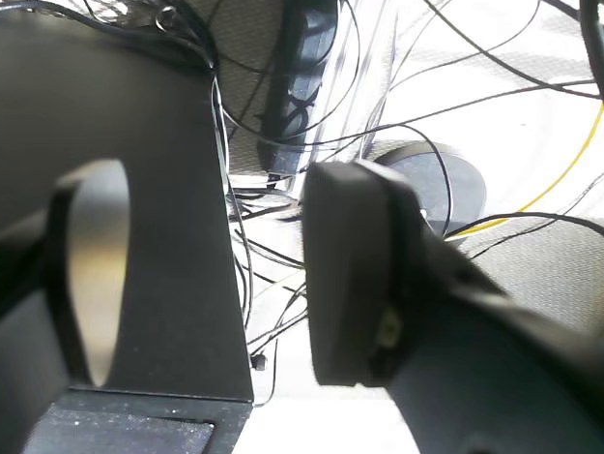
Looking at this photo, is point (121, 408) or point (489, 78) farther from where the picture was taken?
Point (489, 78) lies farther out.
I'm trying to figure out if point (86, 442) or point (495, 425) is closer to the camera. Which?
Point (495, 425) is the nearer one.
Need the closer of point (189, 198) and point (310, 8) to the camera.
Point (189, 198), by the look of it.
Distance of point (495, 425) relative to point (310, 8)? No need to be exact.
Around 0.57m, point to point.
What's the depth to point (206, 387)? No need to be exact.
Close to 0.23m.
